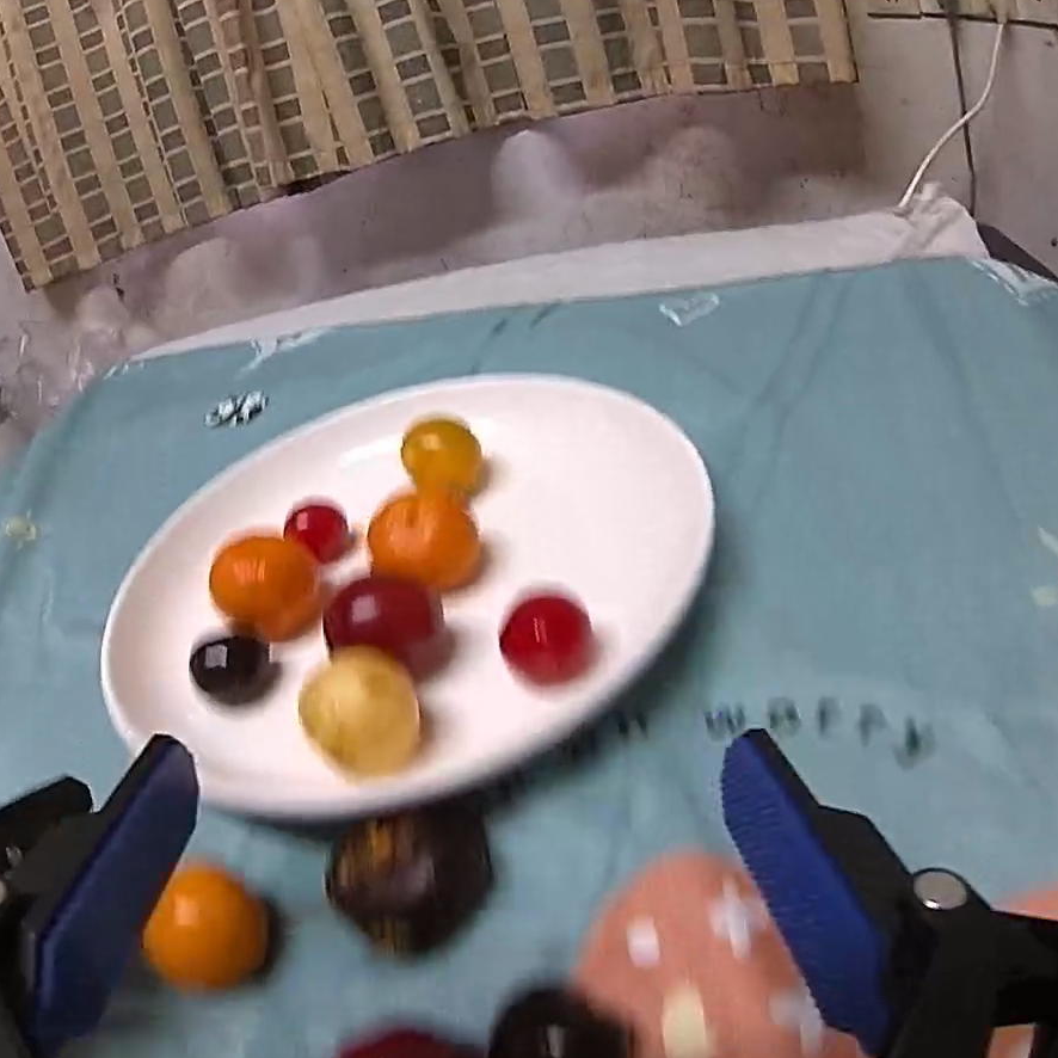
<question>Tell me if the red cherry @ (543, 633) would slide into a 16 mm opening without touching the sides.</question>
<answer>nope</answer>
<question>Give the depth of the white oval plate relative to the camera. I need it in millimeters.</question>
<answer>~311 mm</answer>
<question>how far is the red cherry @ (543, 633) from the white oval plate @ (596, 499) in real life
I need it in millimeters.</question>
<answer>~100 mm</answer>
